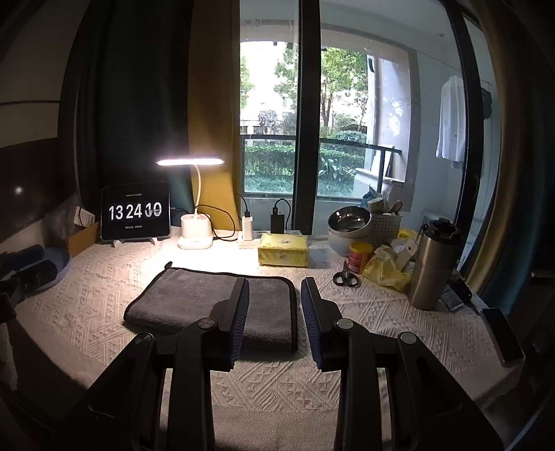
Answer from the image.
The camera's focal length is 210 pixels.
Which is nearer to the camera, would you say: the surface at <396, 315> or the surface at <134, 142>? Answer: The surface at <396, 315>.
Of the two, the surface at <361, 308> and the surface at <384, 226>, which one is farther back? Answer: The surface at <384, 226>.
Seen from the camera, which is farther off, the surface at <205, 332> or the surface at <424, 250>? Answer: The surface at <424, 250>.
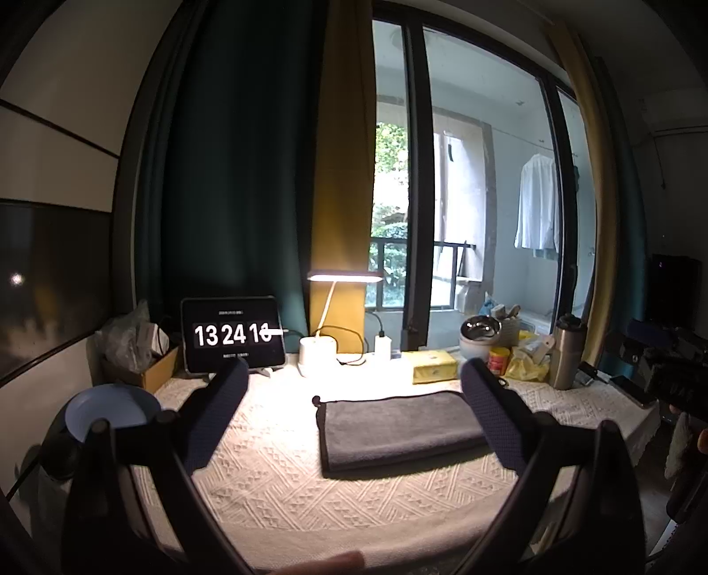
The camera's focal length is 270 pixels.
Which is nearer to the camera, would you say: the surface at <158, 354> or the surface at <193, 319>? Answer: The surface at <158, 354>.
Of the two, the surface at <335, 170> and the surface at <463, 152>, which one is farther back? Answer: The surface at <463, 152>.
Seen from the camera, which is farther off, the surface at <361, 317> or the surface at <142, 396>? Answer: The surface at <361, 317>.
